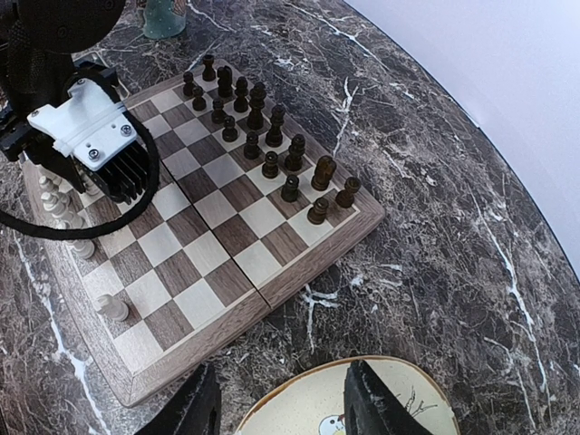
[request] Find the left/right offset of the board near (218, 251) relative to the tips of the gripper. In centimetres, please. A rough figure will do. Say it as you would aloud.
[reply] five centimetres left
[request] How far is the white pawn near (110, 307) displaced sideways from the gripper fingers in centimetres? A rough figure will do. Say it as you would aloud.
[reply] thirteen centimetres left
[request] Along the approach direction, how far must the gripper still advance to reach the white pawn near (110, 307) in centimetres? A rough figure will do. Say it as you would aloud.
[reply] nine centimetres
[request] Question for the scene: gripper goes 8 centimetres ahead in its facing direction — is the cream-white pawn near (53, 206) still beyond it?
[reply] yes
[request] Is the board still farther away than 9 centimetres along the line the tool tip is pointing?
[reply] yes
[request] Determine the left-right offset of the cream-white pawn near (53, 206) from the fingertips. In centimetres, please. A rough figure will do. Say it as you would aloud.
[reply] twenty-one centimetres left
